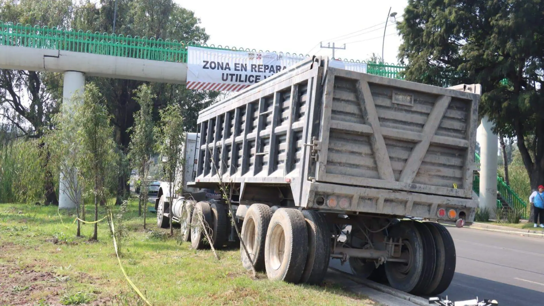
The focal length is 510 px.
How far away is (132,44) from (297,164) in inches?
563

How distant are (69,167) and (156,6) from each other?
15509mm

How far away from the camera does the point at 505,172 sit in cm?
2970

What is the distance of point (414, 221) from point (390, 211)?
1.13 metres

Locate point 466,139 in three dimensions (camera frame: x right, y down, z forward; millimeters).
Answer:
(2882, -202, 7500)

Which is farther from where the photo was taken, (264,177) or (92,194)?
(92,194)

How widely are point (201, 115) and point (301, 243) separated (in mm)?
7045

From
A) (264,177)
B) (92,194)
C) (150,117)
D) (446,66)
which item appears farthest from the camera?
(446,66)

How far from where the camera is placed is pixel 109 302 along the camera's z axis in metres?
6.21

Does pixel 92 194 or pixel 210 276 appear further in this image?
pixel 92 194

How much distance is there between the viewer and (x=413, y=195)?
697 cm

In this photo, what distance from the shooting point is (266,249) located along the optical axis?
7688 mm

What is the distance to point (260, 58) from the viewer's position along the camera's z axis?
61.4ft

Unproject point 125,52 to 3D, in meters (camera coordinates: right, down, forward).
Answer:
(-5.31, -3.66, 18.33)

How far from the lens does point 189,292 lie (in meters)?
6.60

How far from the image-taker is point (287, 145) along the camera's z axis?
7379mm

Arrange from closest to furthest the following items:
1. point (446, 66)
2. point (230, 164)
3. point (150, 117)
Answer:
point (230, 164)
point (150, 117)
point (446, 66)

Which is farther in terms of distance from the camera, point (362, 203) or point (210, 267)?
point (210, 267)

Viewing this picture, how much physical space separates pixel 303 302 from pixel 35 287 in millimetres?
3727

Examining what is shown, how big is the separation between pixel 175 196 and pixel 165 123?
7.08 ft

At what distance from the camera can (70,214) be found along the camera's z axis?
18.5 m

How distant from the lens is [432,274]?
7.41 metres

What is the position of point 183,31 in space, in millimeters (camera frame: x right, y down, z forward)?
(-5207, -7172, 29906)
